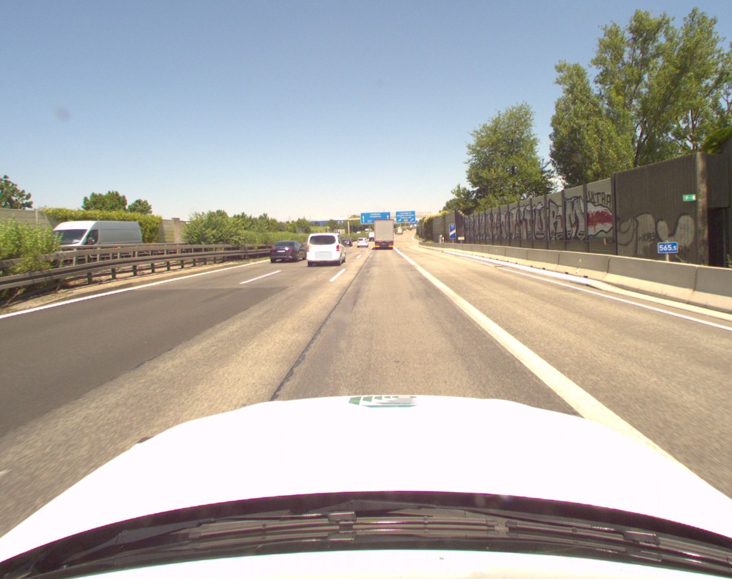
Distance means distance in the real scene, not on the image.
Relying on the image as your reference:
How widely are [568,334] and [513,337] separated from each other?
92cm

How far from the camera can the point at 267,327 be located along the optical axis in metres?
7.53

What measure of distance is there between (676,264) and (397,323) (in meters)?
6.97

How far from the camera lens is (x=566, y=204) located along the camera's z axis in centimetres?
1761

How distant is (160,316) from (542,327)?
7.71 meters

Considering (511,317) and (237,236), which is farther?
(237,236)

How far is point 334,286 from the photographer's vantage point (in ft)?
45.1

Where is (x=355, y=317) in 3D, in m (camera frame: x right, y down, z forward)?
(-0.20, 0.50, 8.38)

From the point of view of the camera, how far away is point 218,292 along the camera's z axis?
13002 mm

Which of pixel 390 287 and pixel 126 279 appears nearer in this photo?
pixel 390 287

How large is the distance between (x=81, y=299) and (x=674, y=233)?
16701 mm

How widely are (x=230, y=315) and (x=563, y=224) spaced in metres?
15.1

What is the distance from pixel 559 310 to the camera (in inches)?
339

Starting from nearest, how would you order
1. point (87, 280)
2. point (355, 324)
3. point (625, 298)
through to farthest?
point (355, 324)
point (625, 298)
point (87, 280)

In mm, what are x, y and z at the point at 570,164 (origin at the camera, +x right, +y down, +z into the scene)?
(18660, -11210, 36390)

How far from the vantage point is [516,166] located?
4289cm

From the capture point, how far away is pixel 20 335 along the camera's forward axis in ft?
25.4

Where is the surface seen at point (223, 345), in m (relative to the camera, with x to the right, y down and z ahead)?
(-2.05, 0.78, 6.27)

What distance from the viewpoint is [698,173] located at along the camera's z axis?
996 cm

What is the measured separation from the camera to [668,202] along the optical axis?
11.1m

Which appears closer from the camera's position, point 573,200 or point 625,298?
point 625,298

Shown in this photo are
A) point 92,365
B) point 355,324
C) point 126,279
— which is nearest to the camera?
point 92,365

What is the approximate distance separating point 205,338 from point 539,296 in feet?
26.0
